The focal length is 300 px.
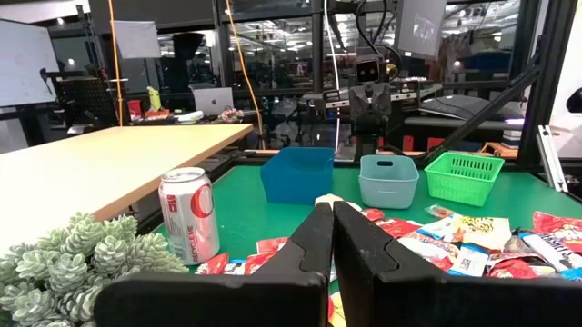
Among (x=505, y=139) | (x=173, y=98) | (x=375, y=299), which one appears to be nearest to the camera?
(x=375, y=299)

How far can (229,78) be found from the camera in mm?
3252

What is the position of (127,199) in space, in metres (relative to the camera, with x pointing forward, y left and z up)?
(0.607, 0.344, -0.068)

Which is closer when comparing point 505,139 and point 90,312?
point 90,312

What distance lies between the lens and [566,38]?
585 millimetres

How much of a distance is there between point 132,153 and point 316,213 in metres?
0.99

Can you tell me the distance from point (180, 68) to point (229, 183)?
3.07 metres

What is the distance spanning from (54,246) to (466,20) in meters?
3.77

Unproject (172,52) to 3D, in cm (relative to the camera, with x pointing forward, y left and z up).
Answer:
(326.7, 135.4, 128.0)

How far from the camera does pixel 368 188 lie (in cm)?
52.0

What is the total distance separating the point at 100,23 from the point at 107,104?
1381 millimetres

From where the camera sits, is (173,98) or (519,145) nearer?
(519,145)

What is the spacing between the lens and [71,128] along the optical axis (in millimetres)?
2349

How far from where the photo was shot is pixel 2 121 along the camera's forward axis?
3.23 metres

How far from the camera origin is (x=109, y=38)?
3099 mm

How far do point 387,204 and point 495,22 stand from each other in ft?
11.22

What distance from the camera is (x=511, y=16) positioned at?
2884 millimetres

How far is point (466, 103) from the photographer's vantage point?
105.1 centimetres

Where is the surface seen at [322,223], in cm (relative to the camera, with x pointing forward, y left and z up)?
(8.5, -0.8, -1.6)

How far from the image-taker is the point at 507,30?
9.571 feet

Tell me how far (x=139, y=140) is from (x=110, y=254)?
3.499 ft

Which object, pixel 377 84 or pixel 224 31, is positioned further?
pixel 224 31

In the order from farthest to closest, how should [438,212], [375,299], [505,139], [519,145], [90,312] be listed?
[505,139]
[519,145]
[438,212]
[90,312]
[375,299]
